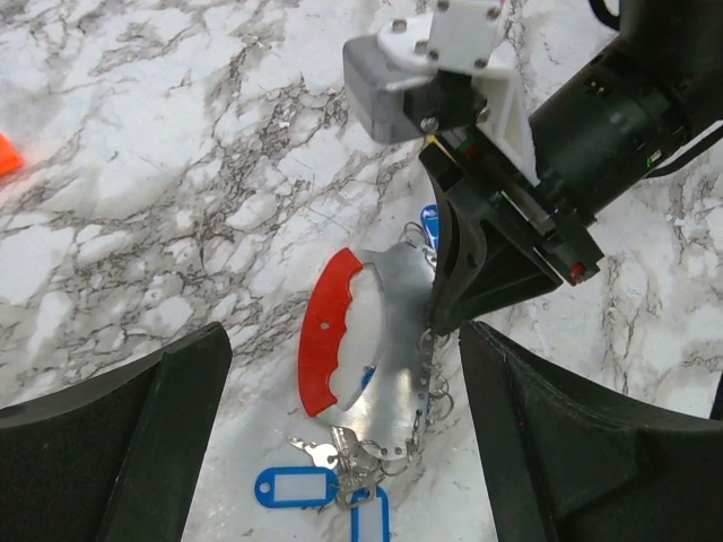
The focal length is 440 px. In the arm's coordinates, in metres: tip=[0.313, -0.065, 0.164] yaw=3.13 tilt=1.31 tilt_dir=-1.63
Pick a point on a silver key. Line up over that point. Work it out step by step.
Silver key: pixel (324, 456)
Going straight down, the gripper lands at: (318, 401)
Error right in the image: about 0.005 m
Error up in the image: about -0.033 m
Image right, in the arm's axes = (cos(yaw), sin(yaw)) = (cos(3.13), sin(3.13)) = (-1.000, 0.012)
Image up, in the arm's axes = (-sin(yaw), cos(yaw)) = (-0.012, -1.000)
Move = error right * image right + error up * image up = 0.005 * (-1.000, 0.012) + (-0.033) * (-0.012, -1.000) = (-0.005, 0.033) m
Goal = tip + move = (0.313, -0.065) + (-0.005, 0.033) = (0.308, -0.032) m
Length of the move = sqrt((-0.005)^2 + 0.033^2) = 0.033 m
Lined up to begin with (within 0.02 m)? 0.033 >= 0.02, so no
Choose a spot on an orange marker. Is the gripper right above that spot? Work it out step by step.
Orange marker: pixel (11, 160)
Going straight down, the gripper lands at: (318, 401)
Error right in the image: about -0.212 m
Error up in the image: about 0.151 m
Image right, in the arm's axes = (cos(yaw), sin(yaw)) = (cos(3.13), sin(3.13)) = (-1.000, 0.012)
Image up, in the arm's axes = (-sin(yaw), cos(yaw)) = (-0.012, -1.000)
Move = error right * image right + error up * image up = -0.212 * (-1.000, 0.012) + 0.151 * (-0.012, -1.000) = (0.210, -0.154) m
Goal = tip + move = (0.313, -0.065) + (0.210, -0.154) = (0.523, -0.219) m
Length of the move = sqrt(0.210^2 + (-0.154)^2) = 0.260 m
Lined up (within 0.02 m)? 0.260 >= 0.02, so no
